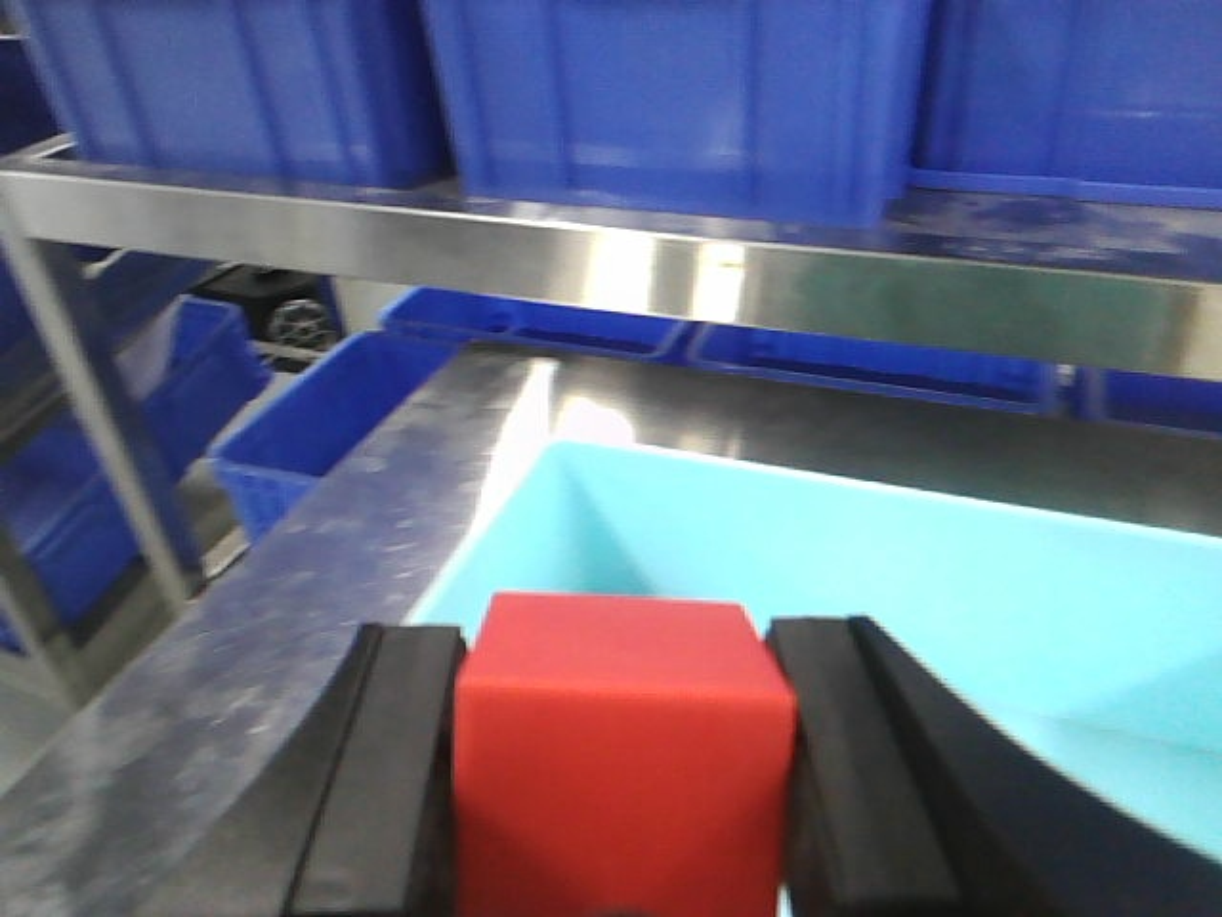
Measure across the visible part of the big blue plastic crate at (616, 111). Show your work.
Actual size ≈ 32.7 cm
Endpoints: (447, 111), (913, 111)
Size in pixels = 913 - 447 = 466 px
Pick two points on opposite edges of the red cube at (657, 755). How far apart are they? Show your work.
Actual size ≈ 3.3 cm
Endpoints: (455, 755), (791, 755)
Size in pixels = 791 - 455 = 336 px
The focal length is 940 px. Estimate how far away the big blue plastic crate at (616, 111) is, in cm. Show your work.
Depth = focal length × actual size / size in pixels = 940 × 32.7 / 466 = 66.0 cm
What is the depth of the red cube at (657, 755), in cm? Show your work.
Depth = focal length × actual size / size in pixels = 940 × 3.3 / 336 = 9.2 cm
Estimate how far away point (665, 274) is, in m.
0.617
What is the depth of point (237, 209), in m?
0.733
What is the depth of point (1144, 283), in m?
0.514
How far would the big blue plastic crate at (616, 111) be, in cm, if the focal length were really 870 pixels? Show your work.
Depth = focal length × actual size / size in pixels = 870 × 32.7 / 466 = 61.0 cm
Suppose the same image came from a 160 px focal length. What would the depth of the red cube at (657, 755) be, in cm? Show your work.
Depth = focal length × actual size / size in pixels = 160 × 3.3 / 336 = 1.6 cm
